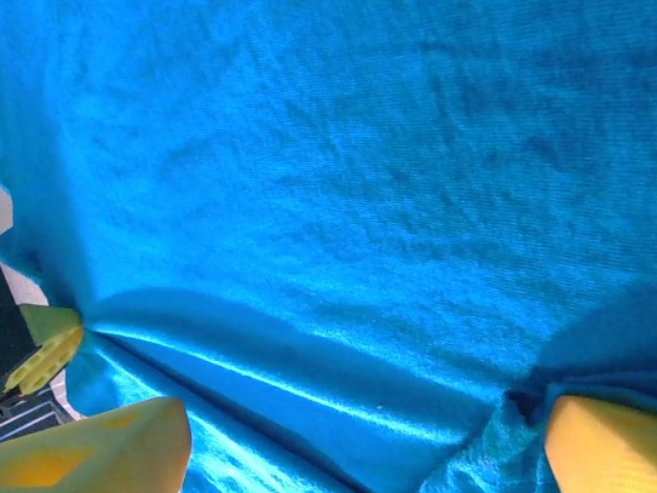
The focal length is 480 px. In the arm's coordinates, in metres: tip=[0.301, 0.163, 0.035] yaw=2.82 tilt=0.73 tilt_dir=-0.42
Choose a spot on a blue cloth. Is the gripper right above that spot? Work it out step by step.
Blue cloth: pixel (369, 202)
Spot straight below the gripper: (448, 356)
Offset right in the image ≈ -0.023 m
Offset up in the image ≈ 0.034 m
Image right, in the arm's axes = (cos(yaw), sin(yaw)) = (cos(2.82), sin(2.82)) = (-0.949, 0.316)
Image up, in the arm's axes = (-sin(yaw), cos(yaw)) = (-0.316, -0.949)
Move = offset right × image right + offset up × image up = -0.023 × (-0.949, 0.316) + 0.034 × (-0.316, -0.949) = (0.011, -0.040) m
Target = tip + move = (0.301, 0.163) + (0.011, -0.040) = (0.312, 0.123) m
Distance to move = √(0.011² + (-0.040)²) = 0.041 m
Lined up (within 0.02 m)? 0.041 ≥ 0.02, so no
